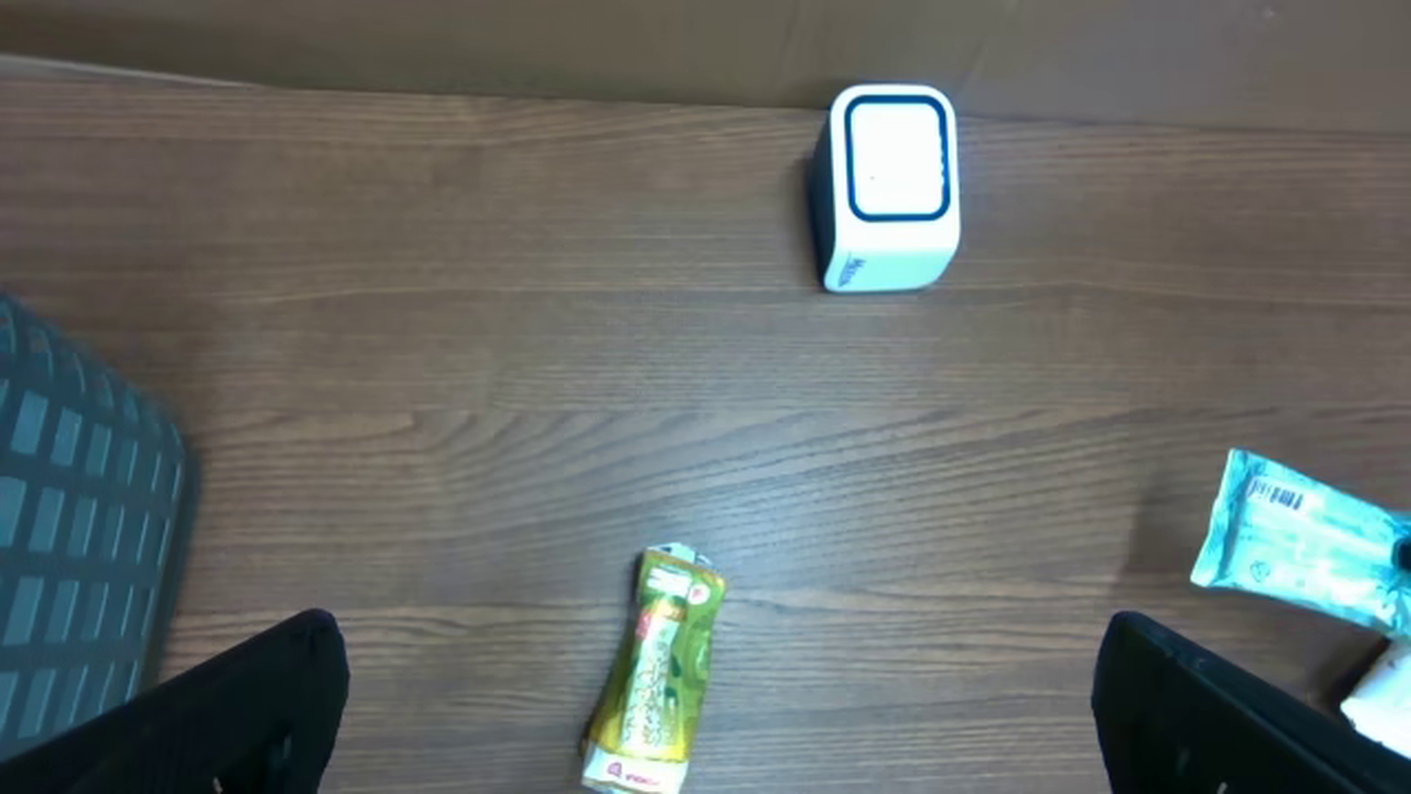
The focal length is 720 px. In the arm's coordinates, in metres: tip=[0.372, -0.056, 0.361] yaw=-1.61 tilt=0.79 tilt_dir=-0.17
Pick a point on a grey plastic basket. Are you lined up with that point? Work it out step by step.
Grey plastic basket: at (100, 477)
Spot straight below the gripper: (627, 642)
Error right in the picture ≈ -0.252 m
Error up in the picture ≈ 0.070 m
Picture right, in the arm's axes = (cos(yaw), sin(yaw)) = (cos(-1.61), sin(-1.61)) = (-0.039, -0.999)
Picture up, in the arm's axes = (-sin(yaw), cos(yaw)) = (0.999, -0.039)
Move = error right * picture right + error up * picture up = -0.252 * (-0.039, -0.999) + 0.070 * (0.999, -0.039) = (0.080, 0.249) m
Target = tip + move = (0.372, -0.056) + (0.080, 0.249) = (0.452, 0.193) m
Distance to move = sqrt(0.080^2 + 0.249^2) = 0.262 m
Lined up (within 0.02 m)? 0.262 >= 0.02, so no
